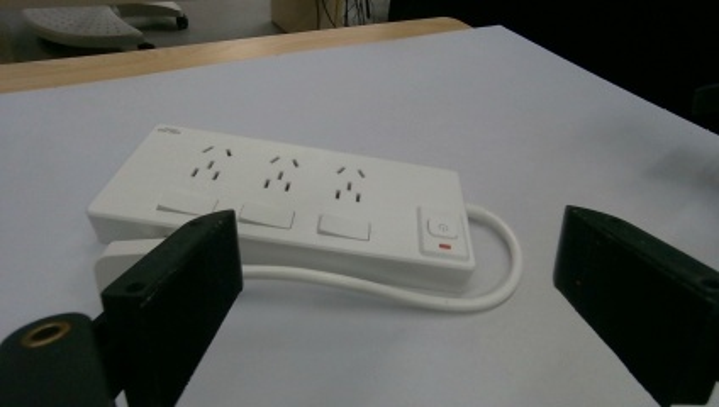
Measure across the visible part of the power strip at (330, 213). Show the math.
Actual size ≈ 20.9 cm
Endpoints: (112, 179), (469, 235)
Apparent size = √((469 − 112)² + (235 − 179)²) = 361 px
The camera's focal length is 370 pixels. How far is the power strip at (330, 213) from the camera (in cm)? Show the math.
Distance = focal length × actual size / apparent size = 370 × 20.9 / 361 = 21.4 cm
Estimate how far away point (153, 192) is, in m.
0.205
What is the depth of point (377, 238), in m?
0.208
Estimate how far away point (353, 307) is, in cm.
20.3
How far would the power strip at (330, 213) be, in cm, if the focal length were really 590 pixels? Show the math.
Distance = focal length × actual size / apparent size = 590 × 20.9 / 361 = 34.2 cm
